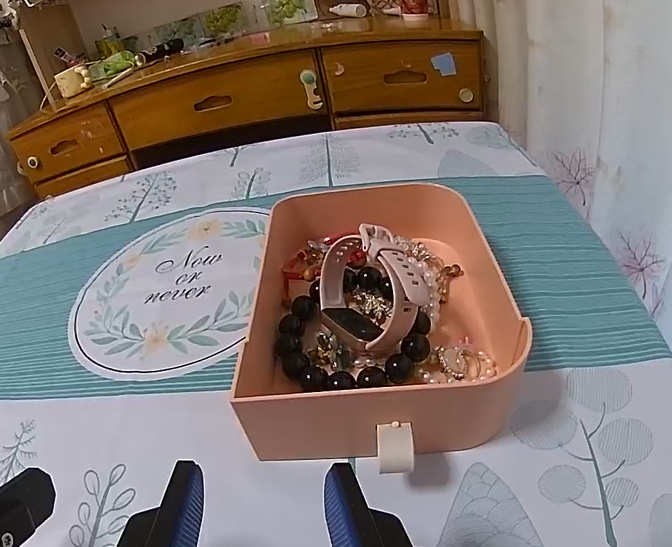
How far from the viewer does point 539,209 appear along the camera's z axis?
0.352 metres

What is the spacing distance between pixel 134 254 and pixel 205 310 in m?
0.129

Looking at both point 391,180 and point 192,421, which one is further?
point 391,180

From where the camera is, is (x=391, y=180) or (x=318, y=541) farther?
(x=391, y=180)

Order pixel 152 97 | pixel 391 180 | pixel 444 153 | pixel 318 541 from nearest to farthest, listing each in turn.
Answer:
pixel 318 541 < pixel 391 180 < pixel 444 153 < pixel 152 97

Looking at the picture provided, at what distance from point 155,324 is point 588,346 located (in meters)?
0.284

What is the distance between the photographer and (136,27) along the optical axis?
1249 mm

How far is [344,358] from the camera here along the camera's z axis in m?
0.233

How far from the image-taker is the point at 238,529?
0.171m

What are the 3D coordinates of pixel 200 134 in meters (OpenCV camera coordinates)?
(-0.299, -0.334, 0.975)

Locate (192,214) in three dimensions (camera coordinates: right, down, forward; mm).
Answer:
(-137, -61, 418)

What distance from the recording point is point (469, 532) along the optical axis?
6.31 inches

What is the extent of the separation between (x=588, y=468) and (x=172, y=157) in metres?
1.047

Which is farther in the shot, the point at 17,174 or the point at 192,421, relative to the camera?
the point at 17,174

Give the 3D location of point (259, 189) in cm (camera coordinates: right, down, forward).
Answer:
(-7.3, -8.5, 43.5)

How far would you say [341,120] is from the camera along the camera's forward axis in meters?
0.950

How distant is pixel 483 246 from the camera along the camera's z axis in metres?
0.242

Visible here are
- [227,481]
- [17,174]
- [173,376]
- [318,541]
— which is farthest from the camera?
[17,174]

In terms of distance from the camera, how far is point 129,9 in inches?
47.62

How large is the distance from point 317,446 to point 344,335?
0.204ft

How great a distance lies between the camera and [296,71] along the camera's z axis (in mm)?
884

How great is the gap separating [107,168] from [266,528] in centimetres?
108.0

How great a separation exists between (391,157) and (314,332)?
0.263 m
